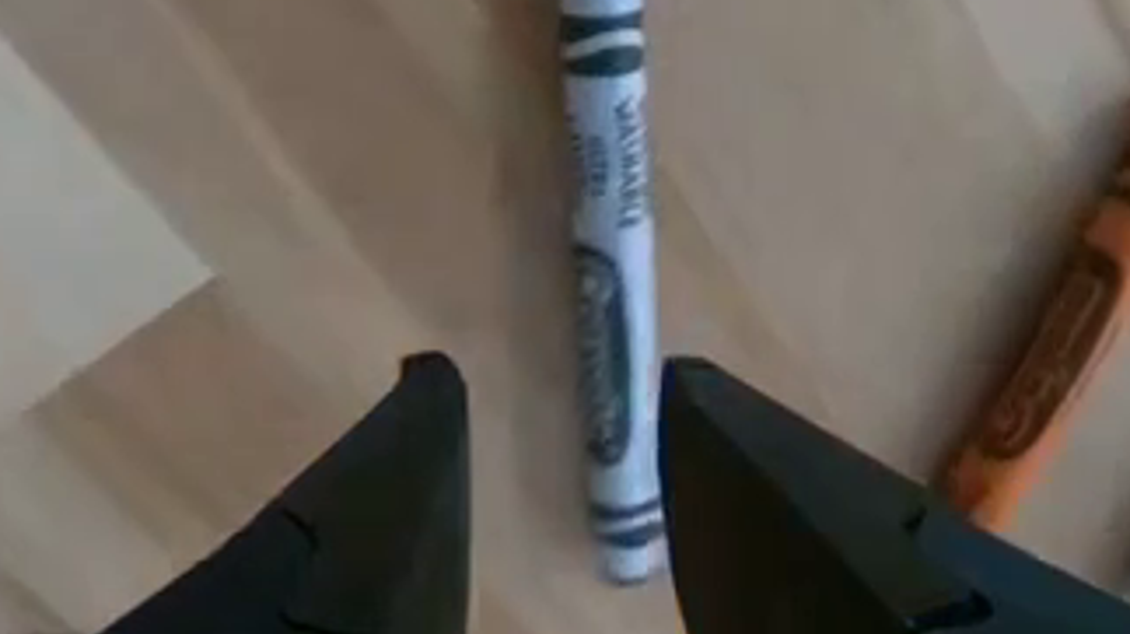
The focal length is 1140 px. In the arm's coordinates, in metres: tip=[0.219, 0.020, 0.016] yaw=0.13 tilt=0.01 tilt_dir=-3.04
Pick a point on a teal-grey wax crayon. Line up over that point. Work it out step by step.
Teal-grey wax crayon: pixel (606, 201)
Spot straight below the gripper: (564, 284)
Error right in the picture: about 0.005 m
Error up in the picture: about 0.012 m
Picture right, in the arm's axes = (cos(yaw), sin(yaw)) = (cos(0.13), sin(0.13)) = (0.992, 0.130)
Picture up, in the arm's axes = (-sin(yaw), cos(yaw)) = (-0.130, 0.992)
Move = error right * picture right + error up * picture up = 0.005 * (0.992, 0.130) + 0.012 * (-0.130, 0.992) = (0.003, 0.013) m
Goal = tip + move = (0.219, 0.020) + (0.003, 0.013) = (0.222, 0.033) m
Distance to move = sqrt(0.003^2 + 0.013^2) = 0.013 m
Lined up already (within 0.02 m)? 0.013 < 0.02, so yes
